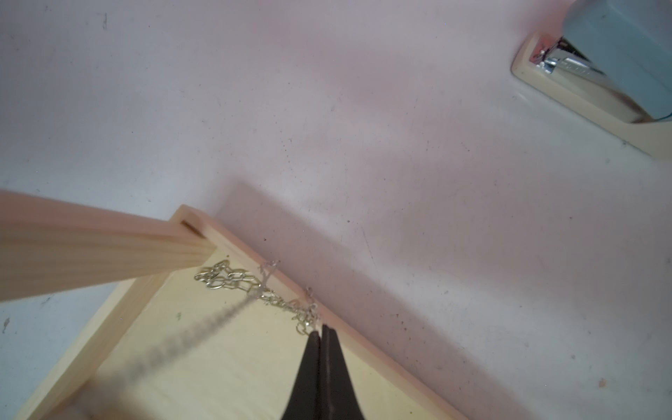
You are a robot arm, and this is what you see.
The estimated depth of the spot at column 529, row 120 from the camera is 20.6 cm.
From the lens, the spot at column 399, row 46 is about 21.5 cm away.
In this image, the depth of the spot at column 207, row 196 is roughly 19.9 cm.
Looking at the spot at column 107, row 338 and the spot at column 602, row 163, what sits nearer the lens is the spot at column 107, row 338.
The spot at column 285, row 248 has a depth from the camera of 19.2 cm.
The distance from the camera to the spot at column 70, row 363 is 14.8 cm.
Taking depth into account, the spot at column 602, row 163 and the spot at column 207, row 196 are 33.8 cm apart.
